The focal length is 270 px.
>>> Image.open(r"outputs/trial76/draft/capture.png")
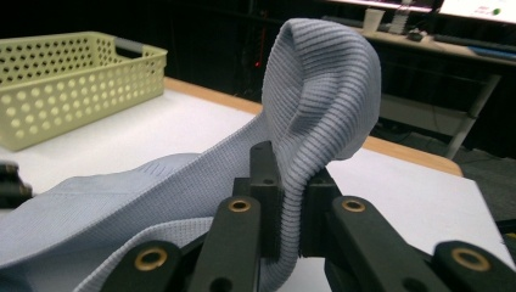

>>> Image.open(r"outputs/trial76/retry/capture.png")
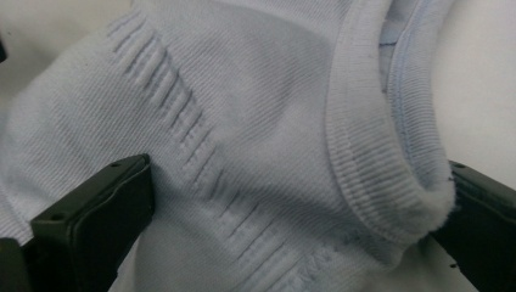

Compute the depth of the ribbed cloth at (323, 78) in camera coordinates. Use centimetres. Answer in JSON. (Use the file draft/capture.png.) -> {"result_cm": 8.6}
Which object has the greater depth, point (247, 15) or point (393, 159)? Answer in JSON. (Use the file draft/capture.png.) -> {"result": "point (247, 15)"}
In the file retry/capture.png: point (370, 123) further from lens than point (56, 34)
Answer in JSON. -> {"result": false}
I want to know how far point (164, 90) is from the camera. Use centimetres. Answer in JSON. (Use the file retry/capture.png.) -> {"result_cm": 7.3}
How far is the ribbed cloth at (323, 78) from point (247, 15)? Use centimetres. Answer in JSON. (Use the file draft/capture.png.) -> {"result_cm": 130.0}
